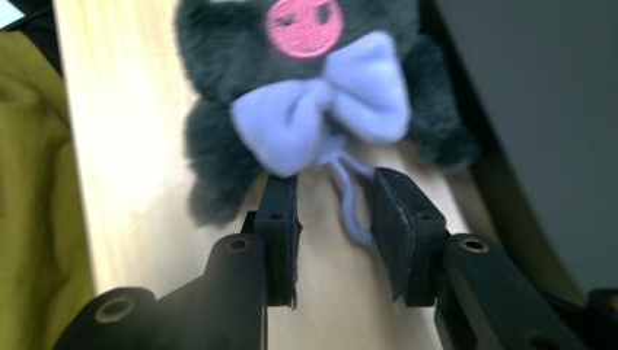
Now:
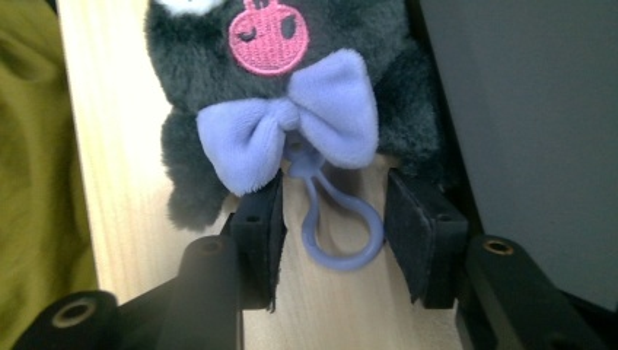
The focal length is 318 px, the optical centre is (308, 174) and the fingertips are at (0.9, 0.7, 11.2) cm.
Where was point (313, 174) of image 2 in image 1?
[340, 157]
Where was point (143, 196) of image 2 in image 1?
[151, 200]
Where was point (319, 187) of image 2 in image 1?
[349, 168]
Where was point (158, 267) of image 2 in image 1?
[169, 273]
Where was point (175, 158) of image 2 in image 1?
[201, 148]
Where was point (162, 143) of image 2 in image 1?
[185, 135]
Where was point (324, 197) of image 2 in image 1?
[354, 177]
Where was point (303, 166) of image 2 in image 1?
[330, 151]
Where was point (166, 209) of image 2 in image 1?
[186, 205]
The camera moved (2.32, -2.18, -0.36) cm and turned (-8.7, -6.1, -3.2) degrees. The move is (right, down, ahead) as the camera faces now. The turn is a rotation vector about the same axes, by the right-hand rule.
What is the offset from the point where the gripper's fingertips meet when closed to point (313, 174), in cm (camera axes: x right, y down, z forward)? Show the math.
Same point in image 1: (340, 157)
Lens distortion: small
With the camera's turn undone = (340, 157) rotated by (8.7, 6.1, 3.2) degrees = (378, 110)
Disparity in x = 378 - 313 = 65 px
Pixels from centre = 378 - 308 = 70 px
Depth = (focal length * move right - pixels from centre * move ahead) / disparity = (318 * 2.32 - 70 * (-0.36)) / 65 = (737.76 - (-25.2)) / 65 = 762.96 / 65 = 11.7 cm
Right of the camera = (x - centre x) * depth / focal length = (313 - 308) * 11.7 / 318 = 0.2 cm
Down from the camera = (y - centre y) * depth / focal length = (174 - 174) * 11.7 / 318 = 0.0 cm
From the fingertips = (right, down, depth) - fingertips = (0.2, 0.0, 11.7) - (0.9, 0.7, 11.2) = (-0.7, -0.7, 0.5) cm
Between the fingers? maybe
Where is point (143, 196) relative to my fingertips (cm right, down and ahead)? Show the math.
Same point in image 1: (151, 200)
Lens distortion: small
With the camera's turn undone = (151, 200) rotated by (8.7, 6.1, 3.2) degrees = (191, 144)
Disparity in y = 144 - 196 = -52 px
Pixels from centre = 144 - 174 = -30 px
Depth = (focal length * move down - pixels from centre * move ahead) / disparity = (318 * (-2.18) - (-30) * (-0.36)) / (-52) = (-693.24 - 10.8) / (-52) = -704.04 / (-52) = 13.5 cm
Right of the camera = (x - centre x) * depth / focal length = (143 - 308) * 13.5 / 318 = -7.0 cm
Down from the camera = (y - centre y) * depth / focal length = (196 - 174) * 13.5 / 318 = 0.9 cm
From the fingertips = (right, down, depth) - fingertips = (-7.0, 0.9, 13.5) - (0.9, 0.7, 11.2) = (-7.9, 0.2, 2.3) cm
Between the fingers? no
